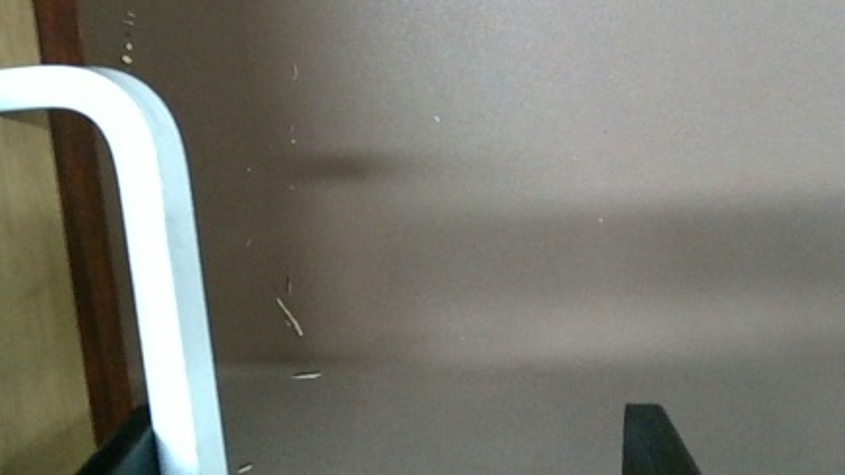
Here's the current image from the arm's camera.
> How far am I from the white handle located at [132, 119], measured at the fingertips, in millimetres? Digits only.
86
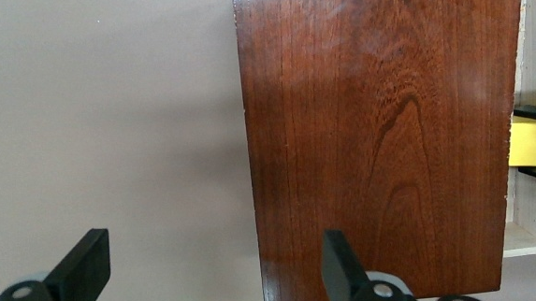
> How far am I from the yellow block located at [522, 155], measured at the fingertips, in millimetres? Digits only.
390
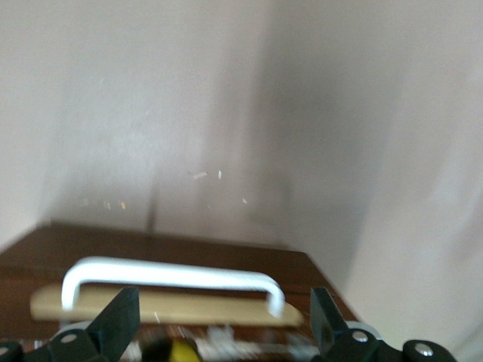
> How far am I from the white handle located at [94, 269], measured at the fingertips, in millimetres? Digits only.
107
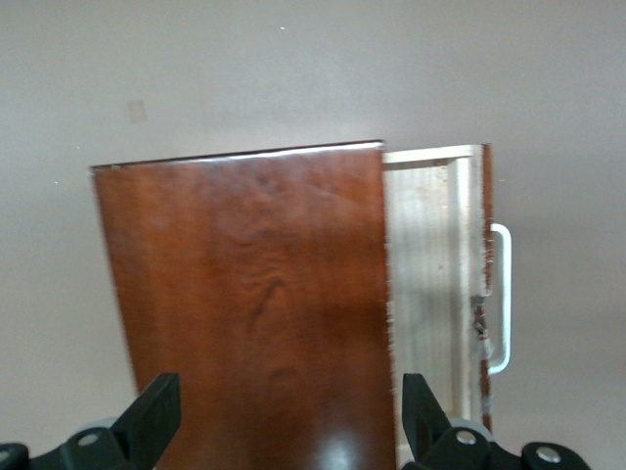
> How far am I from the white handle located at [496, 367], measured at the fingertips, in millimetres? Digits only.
336
